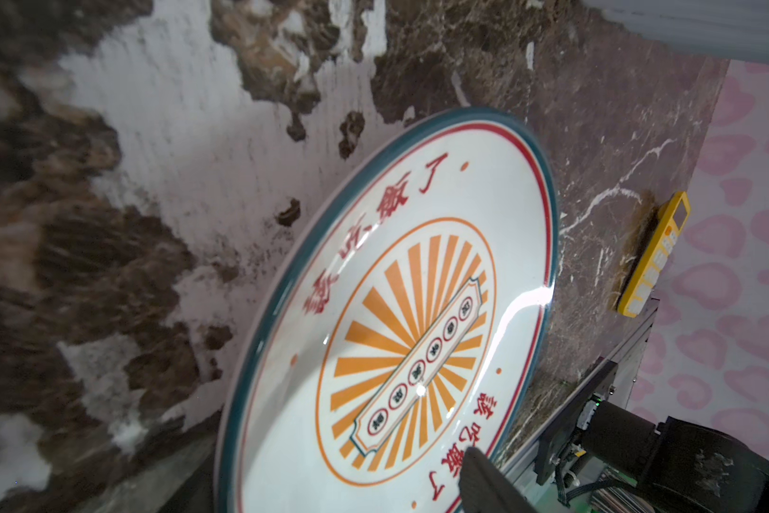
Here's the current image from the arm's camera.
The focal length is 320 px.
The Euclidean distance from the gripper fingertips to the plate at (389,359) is 5.2 centimeters.
